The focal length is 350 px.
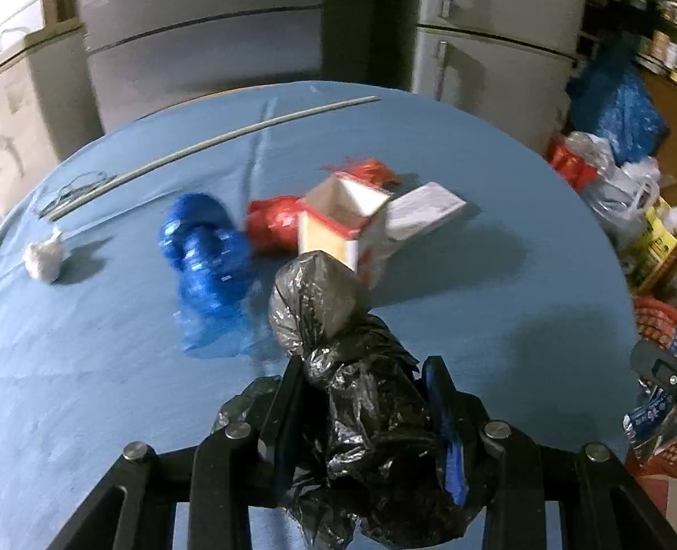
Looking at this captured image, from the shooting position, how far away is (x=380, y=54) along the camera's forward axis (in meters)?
1.058

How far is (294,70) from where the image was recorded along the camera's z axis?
678 mm

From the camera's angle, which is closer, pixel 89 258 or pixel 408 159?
pixel 89 258

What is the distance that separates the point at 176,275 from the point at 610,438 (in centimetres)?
37.3

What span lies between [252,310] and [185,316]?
0.181 ft

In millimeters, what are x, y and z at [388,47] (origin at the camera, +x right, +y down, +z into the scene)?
(150, -738, 942)

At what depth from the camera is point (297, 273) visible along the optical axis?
0.121 m

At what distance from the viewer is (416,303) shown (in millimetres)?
260

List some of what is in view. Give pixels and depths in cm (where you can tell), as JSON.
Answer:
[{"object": "knotted black plastic bag", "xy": [364, 397], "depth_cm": 9.1}, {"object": "red bag", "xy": [273, 222], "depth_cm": 26.9}, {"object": "round blue table", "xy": [81, 369], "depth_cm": 21.5}, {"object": "white wad", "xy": [44, 259]}, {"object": "long thin rod", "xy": [205, 144], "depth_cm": 44.6}, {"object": "blue bag", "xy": [205, 250], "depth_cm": 23.0}]

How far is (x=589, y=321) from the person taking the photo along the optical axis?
24.1 cm

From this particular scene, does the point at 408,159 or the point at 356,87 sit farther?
the point at 356,87

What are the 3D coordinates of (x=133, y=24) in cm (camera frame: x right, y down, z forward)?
(-45.2, -53.1, 49.8)

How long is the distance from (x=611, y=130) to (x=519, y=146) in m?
0.942

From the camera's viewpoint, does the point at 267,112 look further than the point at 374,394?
Yes

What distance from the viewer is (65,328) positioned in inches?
9.45

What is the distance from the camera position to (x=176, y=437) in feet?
0.618

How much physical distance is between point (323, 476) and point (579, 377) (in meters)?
0.225

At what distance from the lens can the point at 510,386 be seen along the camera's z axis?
0.210 meters
